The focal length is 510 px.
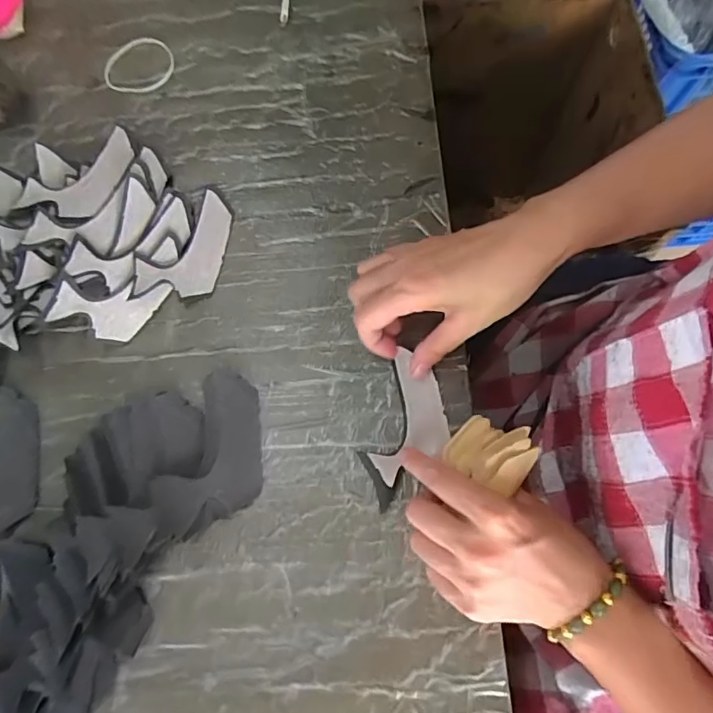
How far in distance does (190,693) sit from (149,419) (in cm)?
18.4

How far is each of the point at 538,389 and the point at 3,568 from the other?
0.426 meters

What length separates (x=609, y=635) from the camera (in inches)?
11.31

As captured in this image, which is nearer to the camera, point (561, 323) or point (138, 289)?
point (138, 289)

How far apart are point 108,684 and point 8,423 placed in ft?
0.657

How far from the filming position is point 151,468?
0.358 m

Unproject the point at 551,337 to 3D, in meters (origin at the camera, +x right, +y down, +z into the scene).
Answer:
(0.161, -0.016, 0.419)

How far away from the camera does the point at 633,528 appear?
29.9cm

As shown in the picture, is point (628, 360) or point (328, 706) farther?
point (328, 706)

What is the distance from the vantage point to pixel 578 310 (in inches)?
16.43

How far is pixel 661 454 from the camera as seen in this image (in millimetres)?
272

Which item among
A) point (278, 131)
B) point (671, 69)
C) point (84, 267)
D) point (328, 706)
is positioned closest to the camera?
point (328, 706)

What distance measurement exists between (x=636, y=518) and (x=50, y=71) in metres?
0.581

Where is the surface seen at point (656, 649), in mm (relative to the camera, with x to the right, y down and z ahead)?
(165, 161, 281)

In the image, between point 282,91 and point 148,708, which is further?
point 282,91

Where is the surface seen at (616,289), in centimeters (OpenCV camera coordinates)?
(20.7, -5.3, 40.6)

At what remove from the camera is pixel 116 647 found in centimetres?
33.2

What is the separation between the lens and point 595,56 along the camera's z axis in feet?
2.206

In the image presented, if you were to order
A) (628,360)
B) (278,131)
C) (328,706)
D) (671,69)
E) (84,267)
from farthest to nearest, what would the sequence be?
(671,69), (278,131), (84,267), (328,706), (628,360)

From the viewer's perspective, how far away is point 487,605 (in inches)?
11.50

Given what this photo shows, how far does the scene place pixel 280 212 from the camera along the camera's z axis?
0.411 m

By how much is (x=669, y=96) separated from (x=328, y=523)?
717mm

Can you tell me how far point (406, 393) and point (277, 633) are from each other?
0.184 meters
